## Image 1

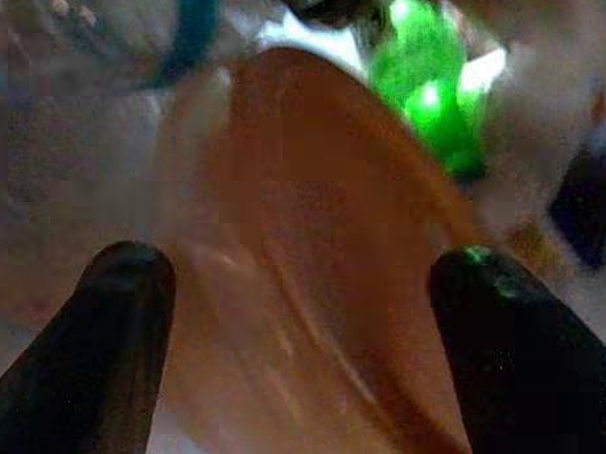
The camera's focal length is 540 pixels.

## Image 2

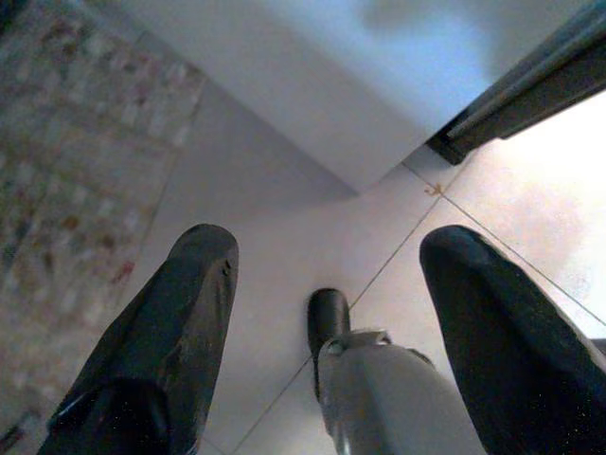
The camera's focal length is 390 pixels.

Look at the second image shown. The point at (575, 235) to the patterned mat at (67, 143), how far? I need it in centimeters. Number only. 87.2
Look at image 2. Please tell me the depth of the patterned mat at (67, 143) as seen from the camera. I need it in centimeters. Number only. 65.6
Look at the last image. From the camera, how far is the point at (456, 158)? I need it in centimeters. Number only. 60.4
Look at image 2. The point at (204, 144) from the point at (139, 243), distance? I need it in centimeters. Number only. 19.9
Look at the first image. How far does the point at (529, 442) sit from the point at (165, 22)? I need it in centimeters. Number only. 13.3
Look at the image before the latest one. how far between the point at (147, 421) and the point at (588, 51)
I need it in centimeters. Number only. 34.3
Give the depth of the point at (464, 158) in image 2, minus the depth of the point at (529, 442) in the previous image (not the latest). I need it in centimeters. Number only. 54.0
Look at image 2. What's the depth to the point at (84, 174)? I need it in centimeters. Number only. 65.3
